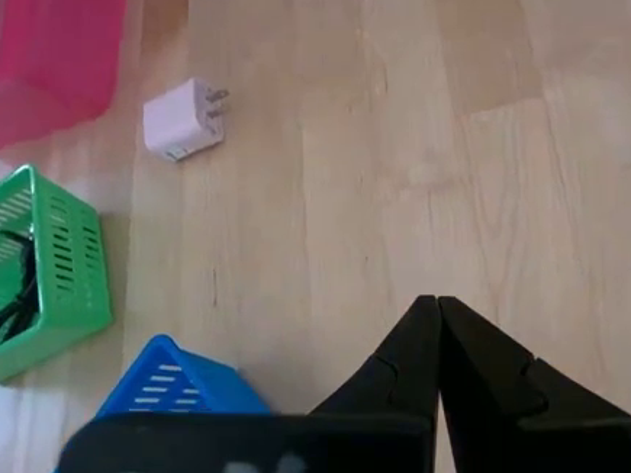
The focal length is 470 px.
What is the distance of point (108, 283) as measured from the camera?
13.39 inches

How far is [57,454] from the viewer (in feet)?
1.05

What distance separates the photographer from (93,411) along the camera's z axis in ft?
1.04

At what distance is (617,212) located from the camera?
19.7 centimetres

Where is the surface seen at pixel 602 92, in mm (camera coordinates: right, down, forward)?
(140, -71, 213)

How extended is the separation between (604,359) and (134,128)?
0.34 meters

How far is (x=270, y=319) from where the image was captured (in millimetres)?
271

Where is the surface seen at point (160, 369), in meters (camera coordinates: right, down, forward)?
(-0.075, 0.065, 0.242)

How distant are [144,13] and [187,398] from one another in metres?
0.31

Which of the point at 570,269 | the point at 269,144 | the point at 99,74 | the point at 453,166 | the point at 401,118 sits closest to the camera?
the point at 570,269

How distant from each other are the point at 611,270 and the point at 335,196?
0.15m

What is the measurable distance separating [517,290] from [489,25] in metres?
0.15

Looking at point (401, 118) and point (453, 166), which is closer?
point (453, 166)

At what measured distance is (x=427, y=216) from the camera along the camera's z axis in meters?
0.24

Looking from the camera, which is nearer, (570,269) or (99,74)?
(570,269)

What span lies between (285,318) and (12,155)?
1.038 ft

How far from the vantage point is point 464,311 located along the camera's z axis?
91 mm

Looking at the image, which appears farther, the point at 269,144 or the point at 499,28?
the point at 269,144

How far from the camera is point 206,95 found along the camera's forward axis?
319 mm

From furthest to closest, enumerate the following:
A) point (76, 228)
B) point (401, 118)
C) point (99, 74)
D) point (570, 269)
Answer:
1. point (99, 74)
2. point (76, 228)
3. point (401, 118)
4. point (570, 269)

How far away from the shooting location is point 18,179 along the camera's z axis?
32.6cm

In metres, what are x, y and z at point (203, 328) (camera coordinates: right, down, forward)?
(-0.066, 0.055, 0.292)

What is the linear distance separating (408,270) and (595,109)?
0.12m
